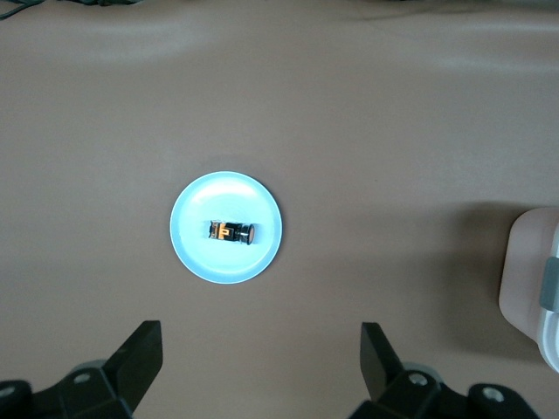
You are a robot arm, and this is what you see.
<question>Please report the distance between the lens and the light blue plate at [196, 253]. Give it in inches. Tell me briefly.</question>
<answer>Relative to the camera, the light blue plate at [196, 253] sits at a depth of 22.7in.</answer>
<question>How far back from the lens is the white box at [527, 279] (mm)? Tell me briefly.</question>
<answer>The white box at [527, 279] appears at a camera distance of 472mm.</answer>
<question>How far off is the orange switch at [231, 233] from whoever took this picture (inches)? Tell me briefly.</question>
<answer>The distance between the lens and the orange switch at [231, 233] is 21.2in.</answer>
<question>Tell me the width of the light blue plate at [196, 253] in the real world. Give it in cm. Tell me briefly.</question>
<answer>The width of the light blue plate at [196, 253] is 18.9cm.</answer>
